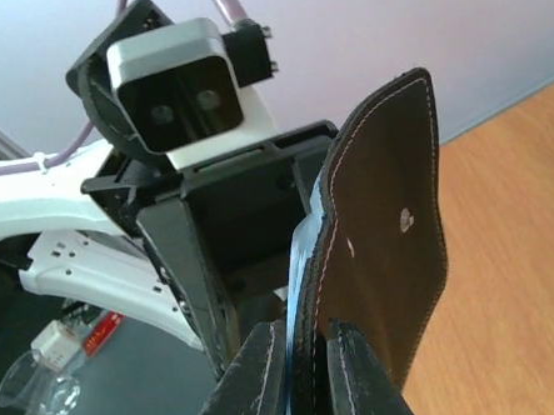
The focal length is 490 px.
Question: In this image, is the surface at (x=110, y=373) over 60 cm away from the camera? Write 1 for yes and 0 for no.
Answer: 1

Question: Is the surface at (x=475, y=353) nearer the camera than the surface at (x=292, y=55), or is it the reverse?
Answer: The surface at (x=475, y=353).

Question: Depth of the surface at (x=455, y=75) from the viewer in centimeters? Roughly is fine.
Answer: 70 cm.

Question: What is the depth value of the surface at (x=527, y=289) in centimeters? Roughly is fine.
Answer: 50 cm.

Question: Could you tell me how far apart the surface at (x=110, y=373) and the surface at (x=61, y=184) really are in centimeters? Roughly is fine.
Answer: 56 cm.

